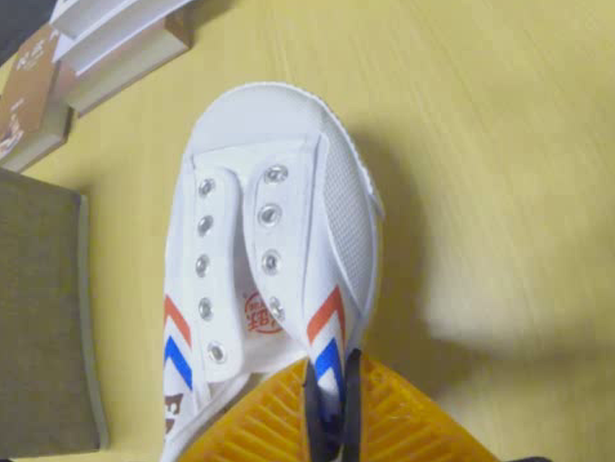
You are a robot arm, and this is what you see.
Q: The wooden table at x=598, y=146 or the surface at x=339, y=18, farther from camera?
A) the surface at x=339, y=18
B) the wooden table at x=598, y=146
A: A
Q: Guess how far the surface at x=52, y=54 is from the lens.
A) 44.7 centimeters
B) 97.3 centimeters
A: A
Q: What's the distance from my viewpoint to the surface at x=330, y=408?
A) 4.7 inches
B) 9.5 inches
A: A
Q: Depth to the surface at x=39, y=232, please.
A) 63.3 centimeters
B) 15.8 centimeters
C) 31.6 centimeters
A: C
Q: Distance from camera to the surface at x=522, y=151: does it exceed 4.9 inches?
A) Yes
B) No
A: A
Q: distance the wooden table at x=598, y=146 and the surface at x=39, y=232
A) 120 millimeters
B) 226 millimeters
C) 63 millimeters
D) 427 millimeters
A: D
